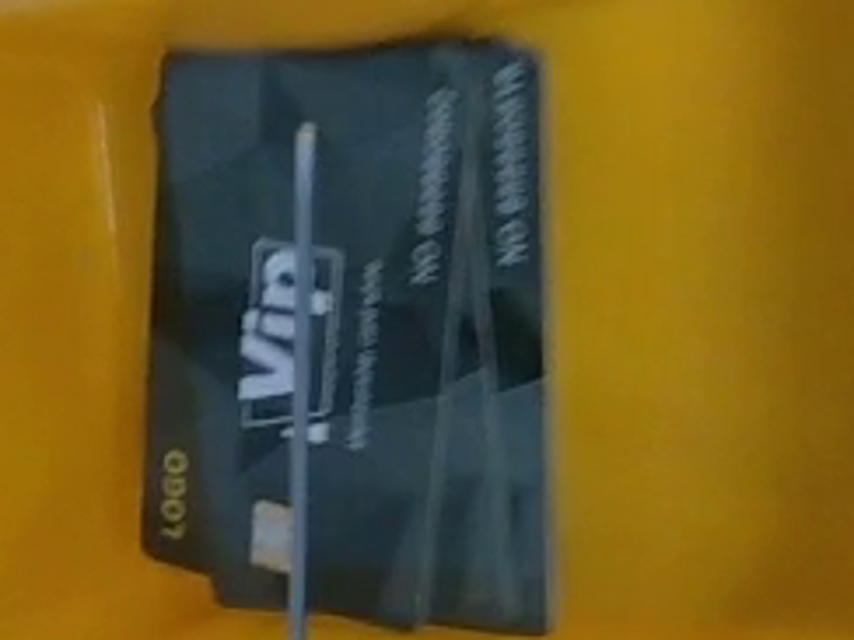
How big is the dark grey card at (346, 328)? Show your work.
Physical size ≈ 8.7 cm
Edges: (346, 50), (346, 617)
Size in the image = 617 − 50 = 567 px
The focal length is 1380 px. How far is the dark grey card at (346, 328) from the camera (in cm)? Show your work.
Distance from the camera = focal length × physical size / size in the image = 1380 × 8.7 / 567 = 21.2 cm
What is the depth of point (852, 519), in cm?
19.8
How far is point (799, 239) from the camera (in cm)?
19.5
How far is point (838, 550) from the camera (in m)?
0.20
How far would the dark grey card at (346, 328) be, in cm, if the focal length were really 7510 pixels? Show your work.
Distance from the camera = focal length × physical size / size in the image = 7510 × 8.7 / 567 = 115.2 cm
